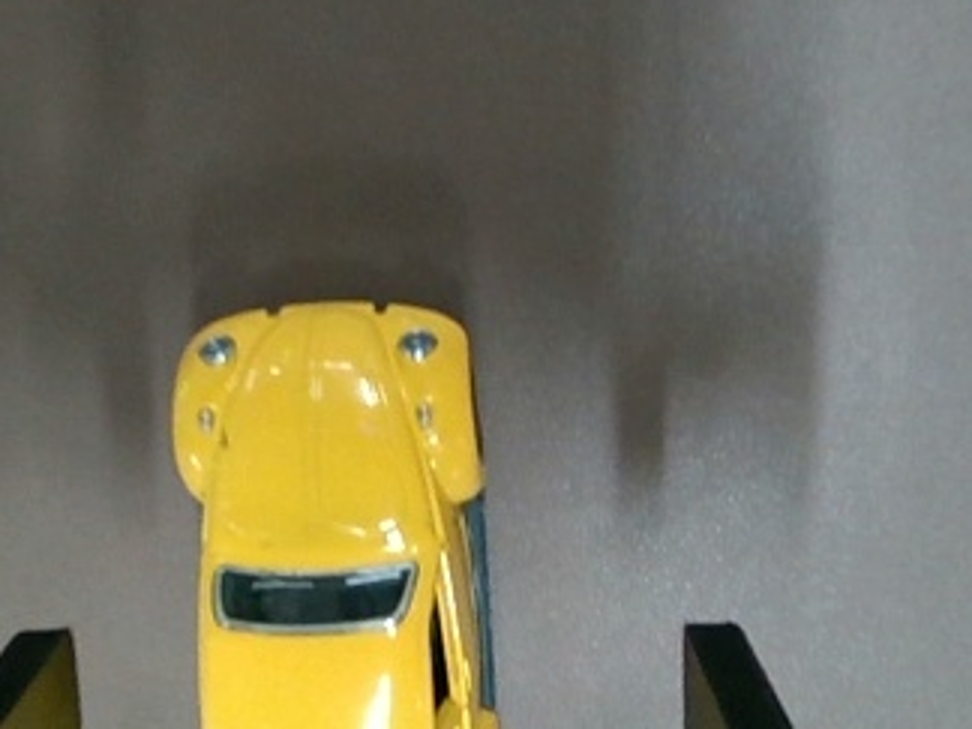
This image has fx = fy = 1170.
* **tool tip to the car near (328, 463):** 3.3 centimeters
